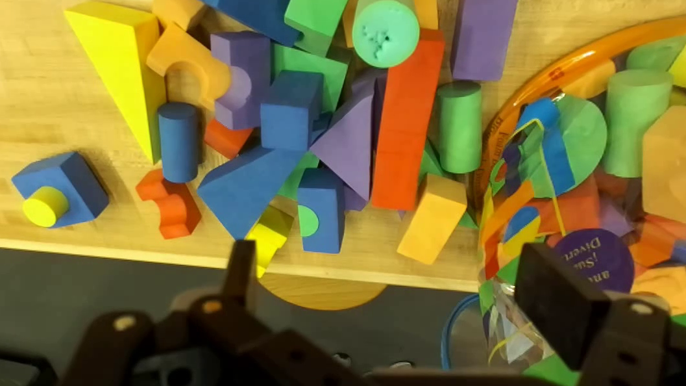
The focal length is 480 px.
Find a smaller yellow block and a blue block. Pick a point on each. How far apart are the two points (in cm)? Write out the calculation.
Smaller yellow block: pixel (45, 205), depth: about 52.7 cm
Blue block: pixel (62, 172), depth: about 52.6 cm
Gap across the image: about 4.1 cm
Depth gap = 52.7 - 52.6 = 0.1 cm
Straight-line distance = sqrt(gap across the image^2 + depth gap^2) = sqrt(4.1^2 + 0.1^2) = 4.1 cm
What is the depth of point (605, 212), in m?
0.388
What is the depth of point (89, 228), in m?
0.644
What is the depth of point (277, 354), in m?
0.089
